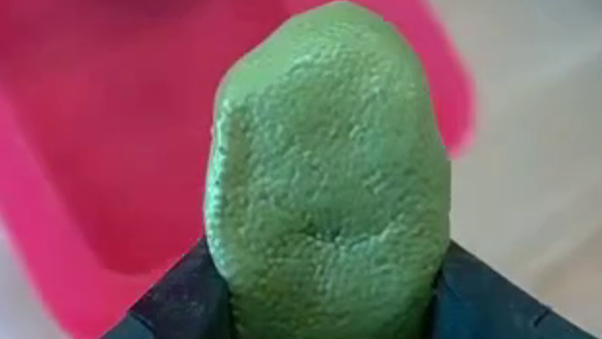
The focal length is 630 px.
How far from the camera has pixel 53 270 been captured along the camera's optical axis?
0.20 m

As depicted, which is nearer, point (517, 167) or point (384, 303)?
point (384, 303)

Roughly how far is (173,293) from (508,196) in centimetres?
19.9

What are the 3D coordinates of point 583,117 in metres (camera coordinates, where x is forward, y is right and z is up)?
(0.265, 0.116, 0.022)

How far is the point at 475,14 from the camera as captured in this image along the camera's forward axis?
0.842ft

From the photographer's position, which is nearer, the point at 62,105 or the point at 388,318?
the point at 388,318

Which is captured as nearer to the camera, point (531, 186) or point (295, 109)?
point (295, 109)

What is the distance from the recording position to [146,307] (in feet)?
0.25

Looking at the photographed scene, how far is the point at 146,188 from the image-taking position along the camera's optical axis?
0.22 meters

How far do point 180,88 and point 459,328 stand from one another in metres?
0.16

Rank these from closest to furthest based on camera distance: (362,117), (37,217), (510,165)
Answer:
1. (362,117)
2. (37,217)
3. (510,165)

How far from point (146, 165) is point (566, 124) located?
16.9cm

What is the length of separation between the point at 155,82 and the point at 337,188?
0.496 ft

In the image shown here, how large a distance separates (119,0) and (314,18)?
15.1cm

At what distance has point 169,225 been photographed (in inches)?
8.57

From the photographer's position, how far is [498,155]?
25.3cm

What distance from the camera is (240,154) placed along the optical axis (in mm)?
86

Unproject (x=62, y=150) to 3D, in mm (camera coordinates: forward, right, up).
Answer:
(210, -82, 7)

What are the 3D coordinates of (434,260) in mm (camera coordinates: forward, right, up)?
(88, 18, -13)

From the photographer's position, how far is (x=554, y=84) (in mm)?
263

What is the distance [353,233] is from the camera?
86 mm

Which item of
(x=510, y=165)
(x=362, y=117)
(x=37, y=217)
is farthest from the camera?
(x=510, y=165)
